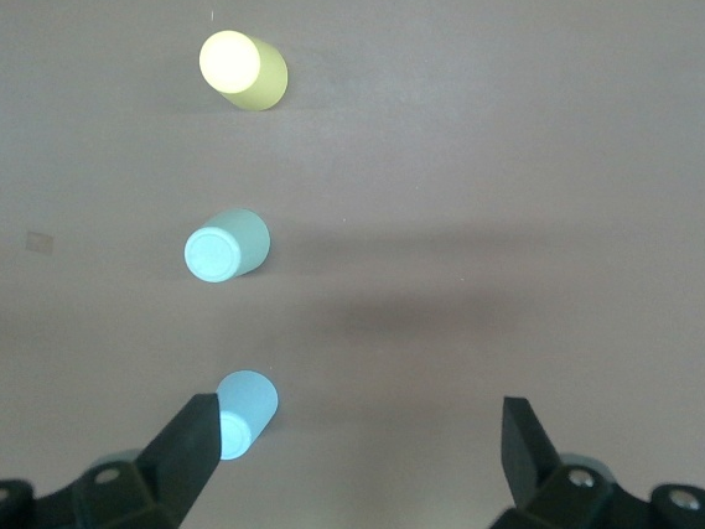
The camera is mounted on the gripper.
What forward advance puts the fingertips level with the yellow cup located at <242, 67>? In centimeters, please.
30.3 cm from the fingertips.
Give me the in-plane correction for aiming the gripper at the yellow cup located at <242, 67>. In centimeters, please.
That's 13.1 cm left and 18.0 cm up.
